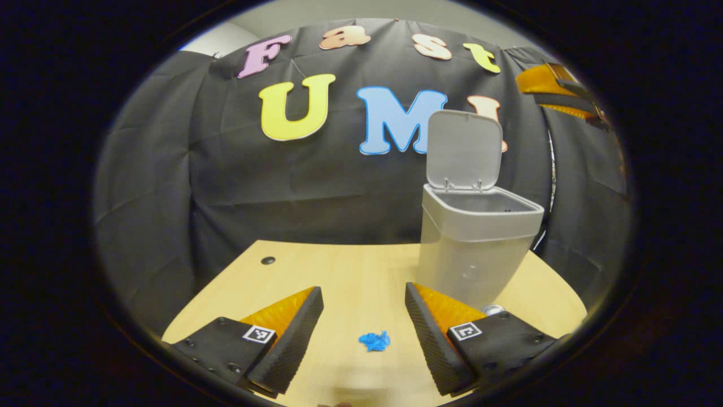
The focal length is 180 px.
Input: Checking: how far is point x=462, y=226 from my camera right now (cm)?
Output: 23.8 centimetres
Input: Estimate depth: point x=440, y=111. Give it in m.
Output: 0.325 metres
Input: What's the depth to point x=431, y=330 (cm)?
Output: 6.9 centimetres
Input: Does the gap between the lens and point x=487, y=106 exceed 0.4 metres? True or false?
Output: true
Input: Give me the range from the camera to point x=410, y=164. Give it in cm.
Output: 67.7 centimetres
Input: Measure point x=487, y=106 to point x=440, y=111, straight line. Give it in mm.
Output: 539 millimetres
